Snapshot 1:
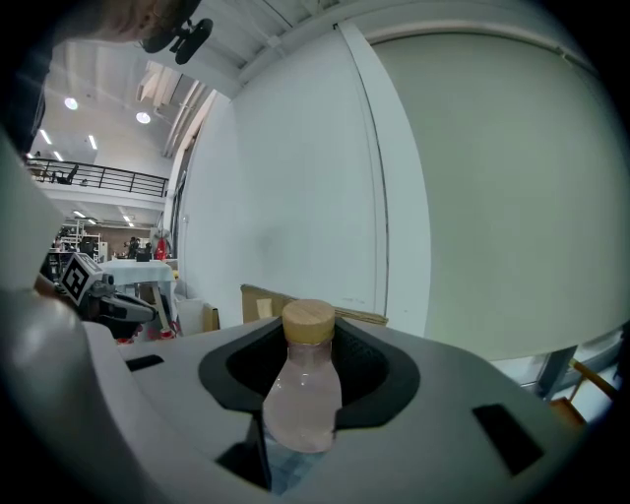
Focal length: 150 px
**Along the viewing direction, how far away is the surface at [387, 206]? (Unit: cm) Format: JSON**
{"answer_cm": 32.6}

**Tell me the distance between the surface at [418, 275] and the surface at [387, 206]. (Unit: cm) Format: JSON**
{"answer_cm": 17.1}

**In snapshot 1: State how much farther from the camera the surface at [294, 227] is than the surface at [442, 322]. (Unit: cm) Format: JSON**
{"answer_cm": 24.9}

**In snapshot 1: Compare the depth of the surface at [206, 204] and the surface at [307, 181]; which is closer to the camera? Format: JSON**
{"answer": "surface at [307, 181]"}

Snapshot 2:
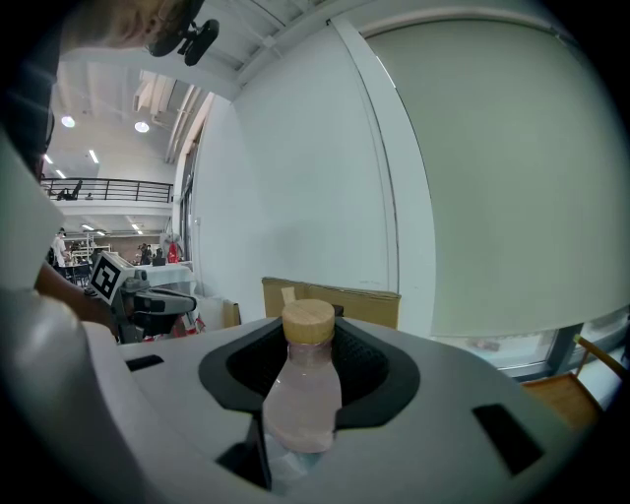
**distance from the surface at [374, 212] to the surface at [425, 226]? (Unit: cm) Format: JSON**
{"answer_cm": 15.1}

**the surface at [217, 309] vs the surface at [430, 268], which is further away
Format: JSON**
{"answer": "surface at [217, 309]"}

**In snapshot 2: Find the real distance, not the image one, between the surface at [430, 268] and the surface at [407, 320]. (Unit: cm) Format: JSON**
{"answer_cm": 15.3}

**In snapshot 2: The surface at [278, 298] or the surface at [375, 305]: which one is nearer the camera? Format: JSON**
{"answer": "surface at [375, 305]"}

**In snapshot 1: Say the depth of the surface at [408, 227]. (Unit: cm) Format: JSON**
{"answer_cm": 29.8}

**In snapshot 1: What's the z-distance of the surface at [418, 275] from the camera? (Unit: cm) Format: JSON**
{"answer_cm": 28.4}

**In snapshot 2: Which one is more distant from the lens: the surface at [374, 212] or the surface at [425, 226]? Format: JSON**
{"answer": "surface at [374, 212]"}

